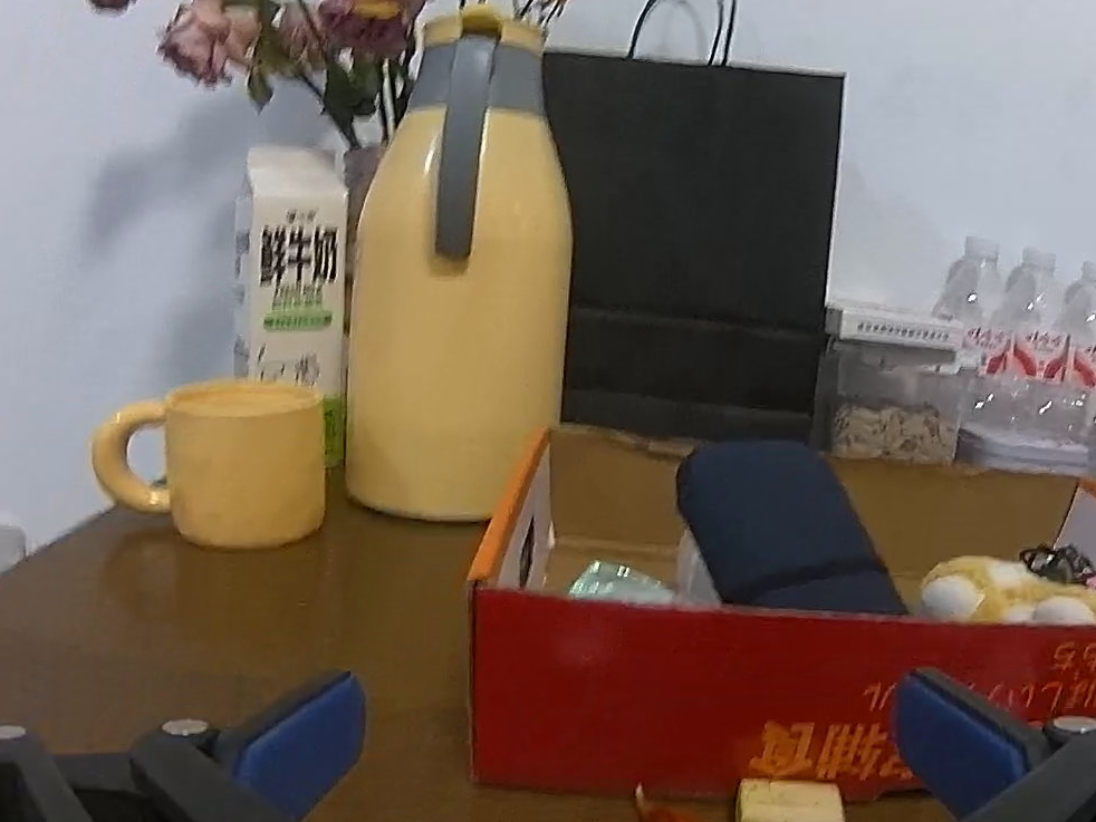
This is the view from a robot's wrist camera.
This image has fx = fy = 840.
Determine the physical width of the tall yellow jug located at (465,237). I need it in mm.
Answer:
Approximately 131mm.
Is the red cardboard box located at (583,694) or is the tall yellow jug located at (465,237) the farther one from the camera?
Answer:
The tall yellow jug.
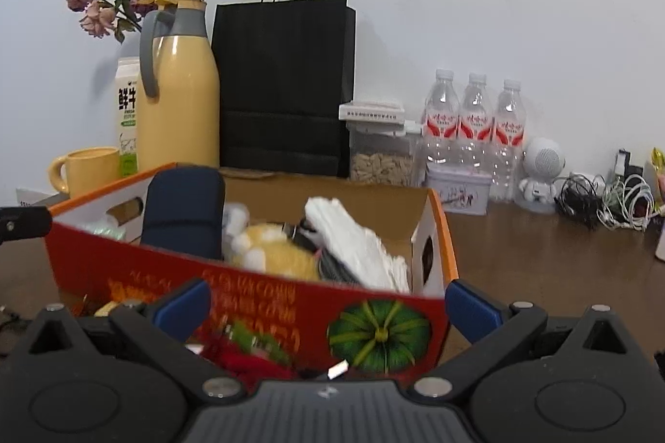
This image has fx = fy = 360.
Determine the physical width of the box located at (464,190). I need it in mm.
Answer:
Approximately 71mm.
